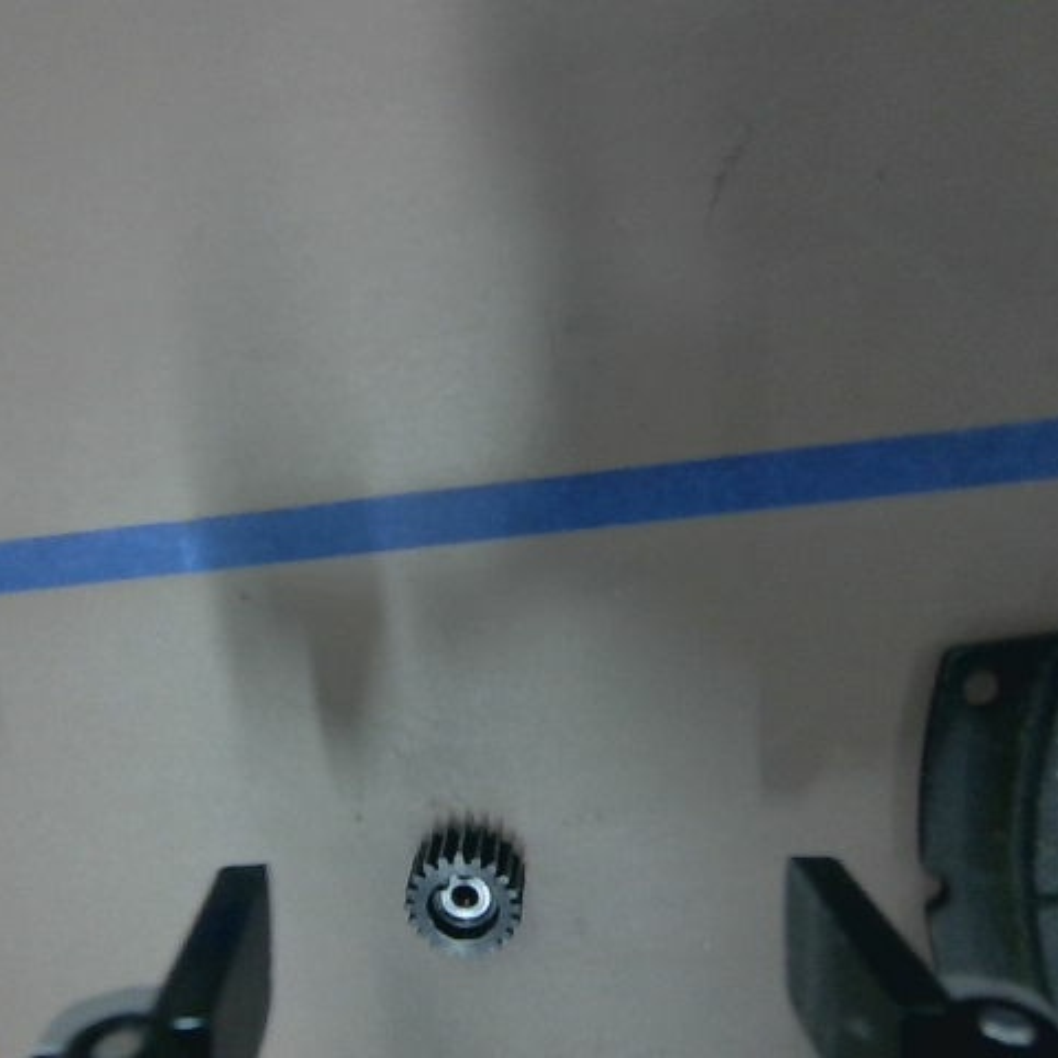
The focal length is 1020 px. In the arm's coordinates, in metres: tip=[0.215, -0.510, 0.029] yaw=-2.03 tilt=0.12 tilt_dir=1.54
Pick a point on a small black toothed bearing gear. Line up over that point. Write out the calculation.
Small black toothed bearing gear: pixel (466, 876)
Going straight down, the gripper lands at: (529, 814)
Error right in the picture ≈ -0.011 m
Error up in the picture ≈ -0.009 m
Picture right, in the arm's axes = (cos(yaw), sin(yaw)) = (cos(-2.03), sin(-2.03)) = (-0.443, -0.896)
Picture up, in the arm's axes = (-sin(yaw), cos(yaw)) = (0.896, -0.443)
Move = error right × picture right + error up × picture up = -0.011 × (-0.443, -0.896) + (-0.009) × (0.896, -0.443) = (-0.003, 0.014) m
Target = tip + move = (0.215, -0.510) + (-0.003, 0.014) = (0.212, -0.496) m
Distance to move = √((-0.003)² + 0.014²) = 0.014 m
Lined up before the move (within 0.02 m)? 0.014 < 0.02, so yes
